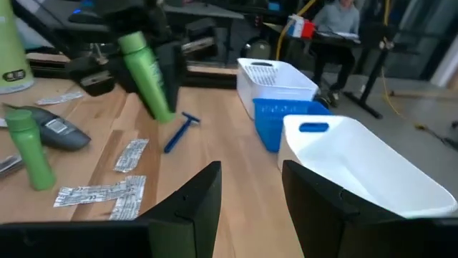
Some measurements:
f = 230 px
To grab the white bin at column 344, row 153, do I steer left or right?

right

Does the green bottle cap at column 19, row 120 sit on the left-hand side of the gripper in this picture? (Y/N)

Y

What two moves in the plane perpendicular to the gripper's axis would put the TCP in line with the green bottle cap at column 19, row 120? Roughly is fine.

0.24 metres left, 0.02 metres down

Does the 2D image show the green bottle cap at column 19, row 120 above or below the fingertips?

above

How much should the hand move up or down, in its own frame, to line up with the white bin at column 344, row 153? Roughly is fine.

0.13 metres down

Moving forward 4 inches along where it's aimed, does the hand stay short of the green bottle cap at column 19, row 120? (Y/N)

Y

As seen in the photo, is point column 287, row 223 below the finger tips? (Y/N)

Y

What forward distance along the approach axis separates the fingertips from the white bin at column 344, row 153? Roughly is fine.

0.27 metres

